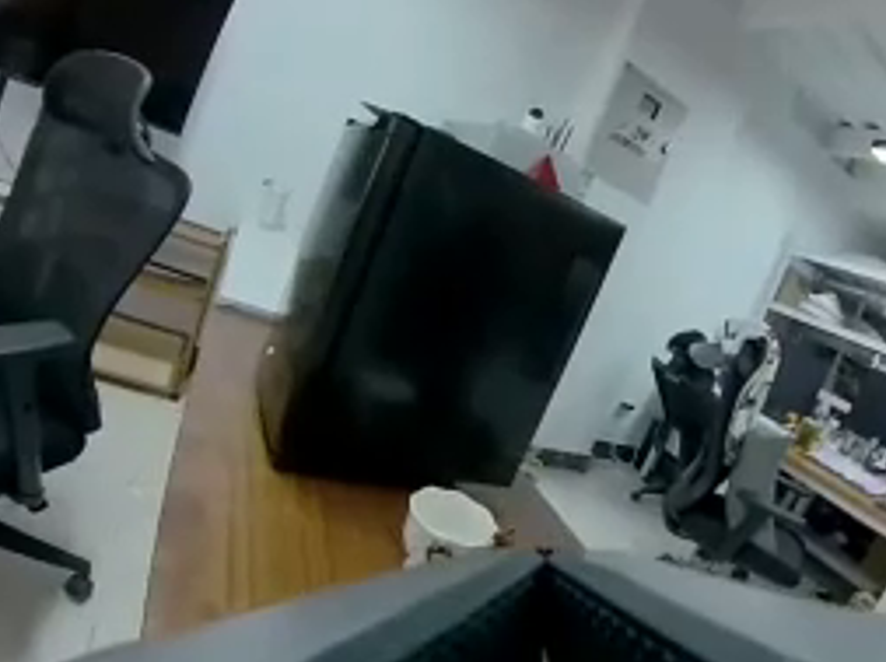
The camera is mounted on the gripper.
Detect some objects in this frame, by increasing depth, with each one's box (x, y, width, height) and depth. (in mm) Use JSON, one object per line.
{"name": "black mini fridge", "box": [259, 112, 364, 375], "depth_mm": 674}
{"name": "wooden shelf", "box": [95, 221, 136, 175], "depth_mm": 1948}
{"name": "black office chair", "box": [662, 336, 105, 203], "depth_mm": 2525}
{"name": "black office chair", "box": [630, 329, 77, 172], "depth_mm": 2623}
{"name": "computer monitor", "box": [763, 333, 74, 87], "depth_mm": 3314}

